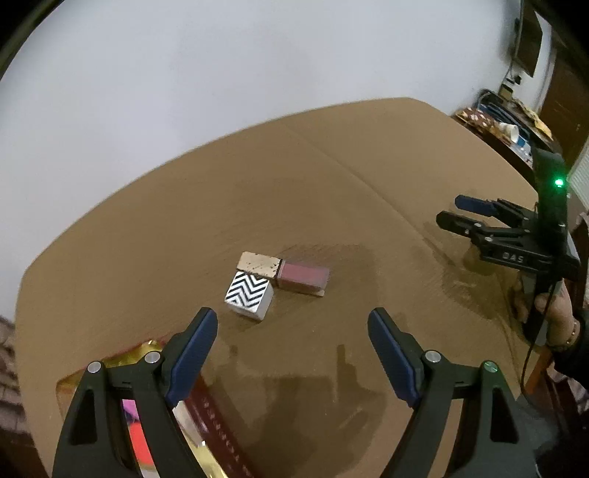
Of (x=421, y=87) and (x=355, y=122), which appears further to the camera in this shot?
(x=421, y=87)

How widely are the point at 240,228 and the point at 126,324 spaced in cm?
17.3

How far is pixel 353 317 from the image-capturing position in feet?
0.63

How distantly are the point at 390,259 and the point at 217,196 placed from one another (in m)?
0.22

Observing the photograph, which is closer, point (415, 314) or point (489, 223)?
point (415, 314)

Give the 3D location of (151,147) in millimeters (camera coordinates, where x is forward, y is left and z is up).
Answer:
(306, 244, 175)

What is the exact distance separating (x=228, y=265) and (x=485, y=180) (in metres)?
0.46

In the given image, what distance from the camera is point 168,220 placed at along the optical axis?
0.26 meters

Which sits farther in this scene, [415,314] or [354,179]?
[354,179]

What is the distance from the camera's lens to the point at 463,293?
19.7 cm

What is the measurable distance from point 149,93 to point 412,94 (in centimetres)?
64.3

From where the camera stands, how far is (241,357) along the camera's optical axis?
0.18 m

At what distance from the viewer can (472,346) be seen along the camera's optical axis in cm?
16.5

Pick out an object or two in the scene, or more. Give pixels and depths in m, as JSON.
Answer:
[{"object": "small white zigzag-patterned box", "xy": [249, 294], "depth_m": 0.179}, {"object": "pink-and-gold tube", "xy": [287, 272], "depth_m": 0.196}]

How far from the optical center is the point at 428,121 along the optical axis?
0.40 m

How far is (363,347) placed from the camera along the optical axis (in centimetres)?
17.8

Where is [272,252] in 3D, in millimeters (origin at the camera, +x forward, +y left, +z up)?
(232, 22, -2)

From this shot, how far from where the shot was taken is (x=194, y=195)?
282 millimetres
